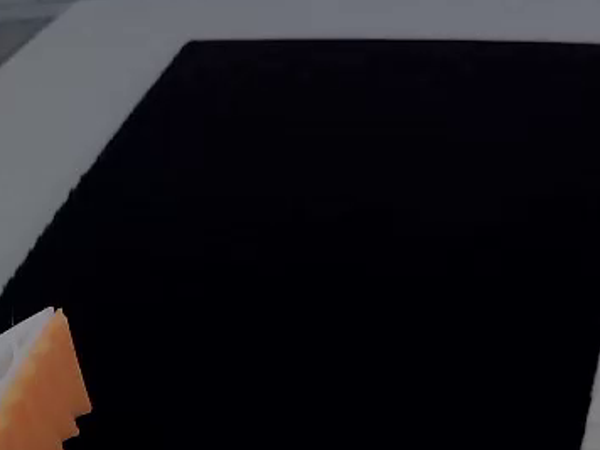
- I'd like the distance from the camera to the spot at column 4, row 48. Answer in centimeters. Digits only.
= 347.2
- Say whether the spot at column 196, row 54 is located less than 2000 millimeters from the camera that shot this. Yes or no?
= Yes.
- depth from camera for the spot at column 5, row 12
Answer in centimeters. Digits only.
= 379.7
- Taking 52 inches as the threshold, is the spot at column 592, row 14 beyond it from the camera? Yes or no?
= No.
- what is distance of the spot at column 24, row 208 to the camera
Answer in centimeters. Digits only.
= 61.5
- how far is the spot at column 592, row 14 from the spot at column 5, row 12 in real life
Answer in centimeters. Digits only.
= 335.6
